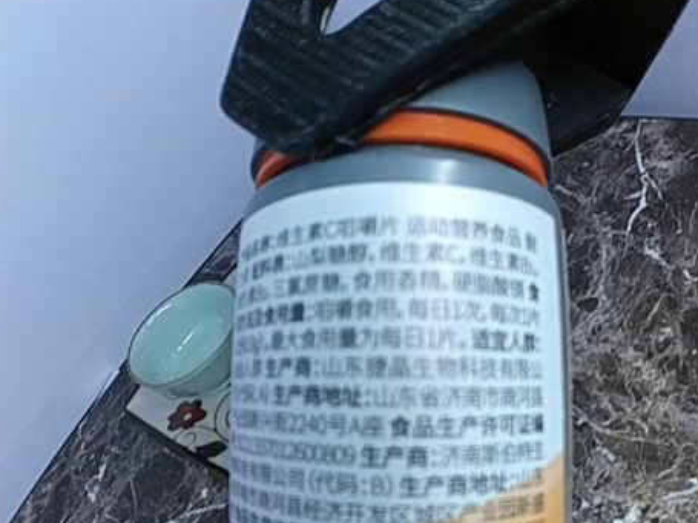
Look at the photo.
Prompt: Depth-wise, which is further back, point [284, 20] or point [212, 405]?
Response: point [212, 405]

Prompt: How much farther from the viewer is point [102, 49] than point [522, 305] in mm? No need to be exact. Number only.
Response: 477

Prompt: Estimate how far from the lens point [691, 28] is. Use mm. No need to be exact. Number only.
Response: 480

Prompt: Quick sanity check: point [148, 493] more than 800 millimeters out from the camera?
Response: No.

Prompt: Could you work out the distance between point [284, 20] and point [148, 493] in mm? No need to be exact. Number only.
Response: 458

